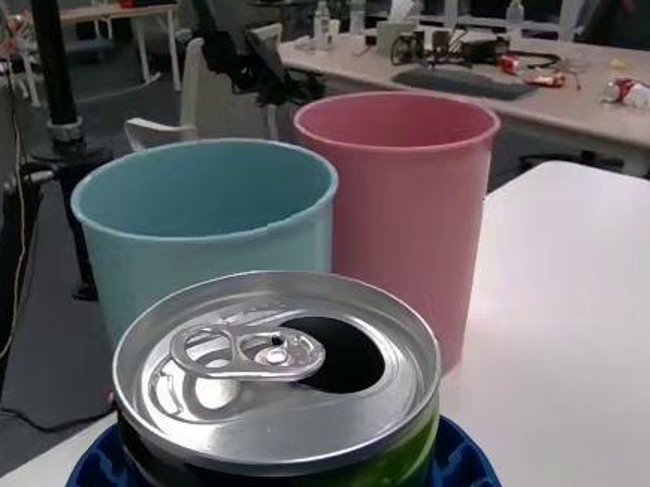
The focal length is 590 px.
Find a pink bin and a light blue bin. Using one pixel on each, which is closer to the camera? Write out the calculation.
Pink bin: pixel (410, 200), depth ≈ 42.6 cm
Light blue bin: pixel (127, 250), depth ≈ 30.8 cm
Depths: 30.8 < 42.6
Closer to the camera: light blue bin
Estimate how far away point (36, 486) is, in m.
0.43
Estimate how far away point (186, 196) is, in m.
0.45
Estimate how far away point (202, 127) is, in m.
1.96
